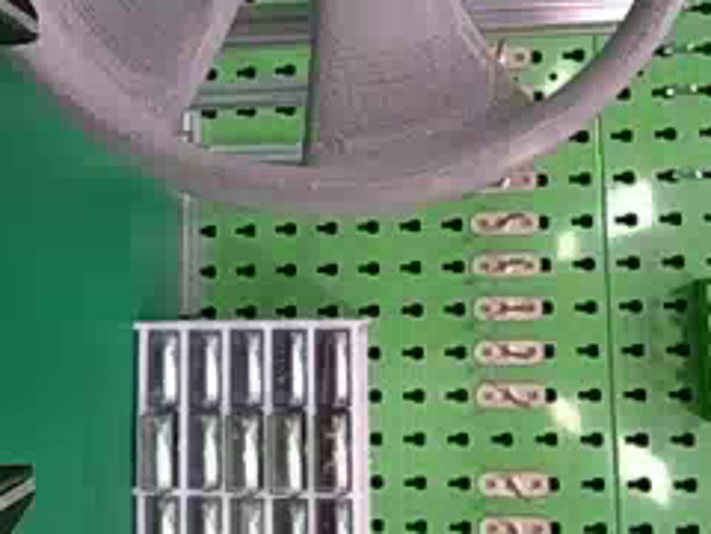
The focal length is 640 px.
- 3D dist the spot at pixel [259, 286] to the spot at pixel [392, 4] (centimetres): 54.5
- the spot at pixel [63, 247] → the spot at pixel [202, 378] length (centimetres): 17.4
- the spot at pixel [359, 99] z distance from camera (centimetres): 21.4
